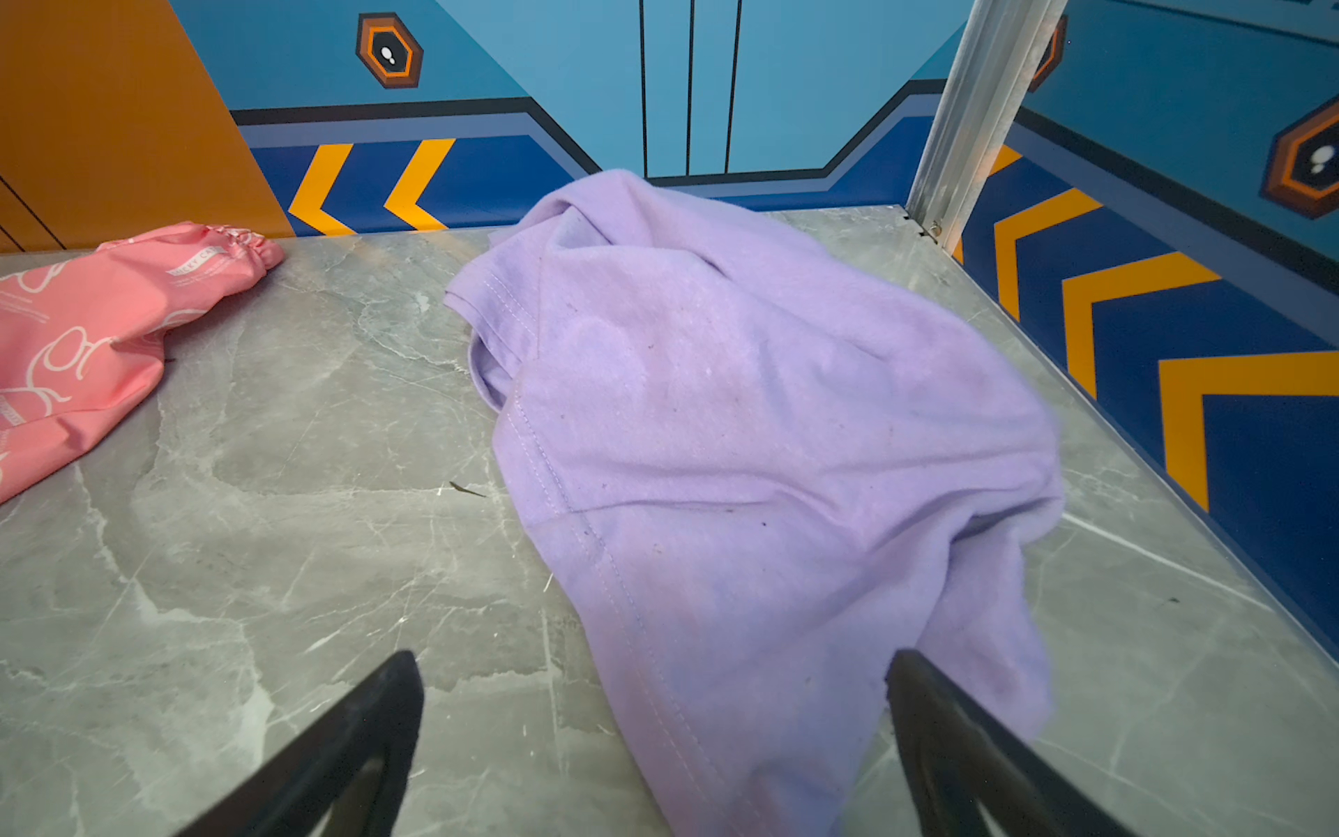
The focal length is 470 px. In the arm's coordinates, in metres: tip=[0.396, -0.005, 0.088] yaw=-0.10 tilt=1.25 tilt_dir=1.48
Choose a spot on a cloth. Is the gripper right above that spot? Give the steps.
Cloth: at (778, 457)
Going straight down, the gripper lands at: (652, 746)
Gap right in the image ≈ 0.048 m
Gap up in the image ≈ 0.081 m
Image right, in the arm's axes = (cos(yaw), sin(yaw)) = (cos(-0.10), sin(-0.10)) = (0.995, -0.100)
Image up, in the arm's axes = (-sin(yaw), cos(yaw)) = (0.100, 0.995)
Move = gap right · image right + gap up · image up = 0.048 · (0.995, -0.100) + 0.081 · (0.100, 0.995) = (0.056, 0.076) m
Target = tip + move = (0.396, -0.005) + (0.056, 0.076) = (0.452, 0.071) m
Length of the move = √(0.056² + 0.076²) = 0.094 m
Lined up (within 0.02 m)? 0.094 ≥ 0.02, so no
